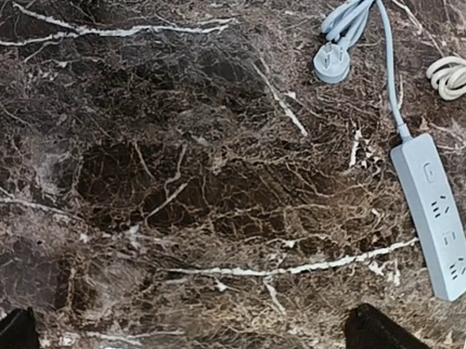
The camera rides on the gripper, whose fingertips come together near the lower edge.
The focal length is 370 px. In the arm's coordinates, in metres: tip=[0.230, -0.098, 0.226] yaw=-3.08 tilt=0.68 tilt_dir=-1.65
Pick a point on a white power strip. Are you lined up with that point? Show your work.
White power strip: at (417, 163)
Where the gripper would land if it went straight down: (168, 264)
Offset right in the image ≈ 0.238 m
Offset up in the image ≈ 0.078 m
Image right, in the arm's axes = (cos(yaw), sin(yaw)) = (cos(-3.08), sin(-3.08)) = (-0.998, -0.062)
Image up, in the arm's axes = (-sin(yaw), cos(yaw)) = (0.062, -0.998)
Move = offset right * image right + offset up * image up = 0.238 * (-0.998, -0.062) + 0.078 * (0.062, -0.998) = (-0.233, -0.093) m
Target = tip + move = (0.230, -0.098) + (-0.233, -0.093) = (-0.003, -0.191) m
Distance to move = sqrt((-0.233)^2 + (-0.093)^2) = 0.251 m
Lined up (within 0.02 m)? 0.251 >= 0.02, so no
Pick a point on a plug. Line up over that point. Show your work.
Plug: at (331, 62)
Where the gripper would land if it went straight down: (168, 264)
Offset right in the image ≈ 0.155 m
Offset up in the image ≈ 0.180 m
Image right, in the arm's axes = (cos(yaw), sin(yaw)) = (cos(-3.08), sin(-3.08)) = (-0.998, -0.062)
Image up, in the arm's axes = (-sin(yaw), cos(yaw)) = (0.062, -0.998)
Move = offset right * image right + offset up * image up = 0.155 * (-0.998, -0.062) + 0.180 * (0.062, -0.998) = (-0.144, -0.189) m
Target = tip + move = (0.230, -0.098) + (-0.144, -0.189) = (0.086, -0.287) m
Distance to move = sqrt((-0.144)^2 + (-0.189)^2) = 0.238 m
Lined up already (within 0.02 m)? 0.238 >= 0.02, so no
